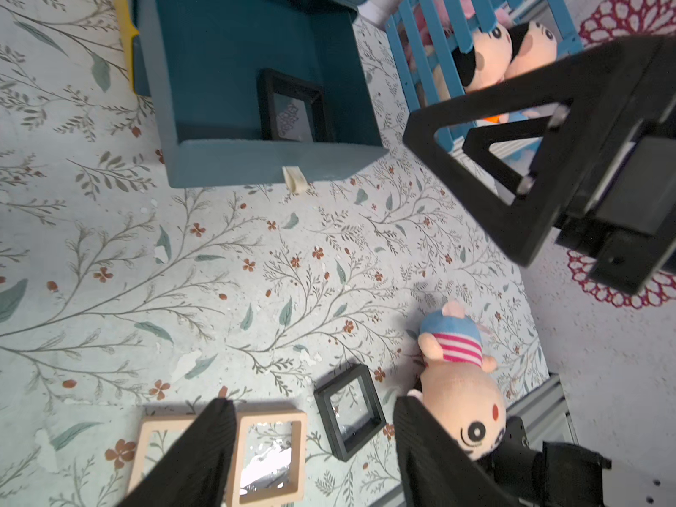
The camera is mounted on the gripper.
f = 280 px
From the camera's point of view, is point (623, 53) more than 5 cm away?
Yes
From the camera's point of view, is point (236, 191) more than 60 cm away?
No
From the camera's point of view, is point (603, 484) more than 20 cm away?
Yes
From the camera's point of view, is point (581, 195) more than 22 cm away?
No
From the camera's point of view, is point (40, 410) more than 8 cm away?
Yes
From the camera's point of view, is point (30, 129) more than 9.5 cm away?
Yes
